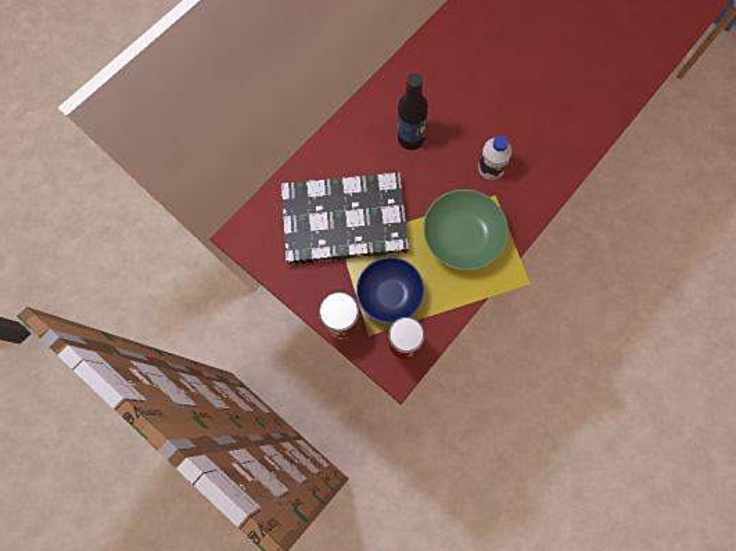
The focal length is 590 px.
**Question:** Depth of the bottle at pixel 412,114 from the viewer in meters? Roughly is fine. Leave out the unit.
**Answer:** 1.1

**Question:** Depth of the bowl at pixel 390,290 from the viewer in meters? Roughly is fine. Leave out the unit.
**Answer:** 1.2

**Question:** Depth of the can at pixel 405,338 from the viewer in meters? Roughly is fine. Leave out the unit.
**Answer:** 1.1

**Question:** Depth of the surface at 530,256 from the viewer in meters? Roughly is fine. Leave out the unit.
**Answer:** 2.2

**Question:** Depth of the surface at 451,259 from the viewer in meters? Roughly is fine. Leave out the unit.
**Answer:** 1.2

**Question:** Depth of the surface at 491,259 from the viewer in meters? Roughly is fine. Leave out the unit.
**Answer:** 1.2

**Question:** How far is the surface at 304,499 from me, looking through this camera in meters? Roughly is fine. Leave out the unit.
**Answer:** 1.2

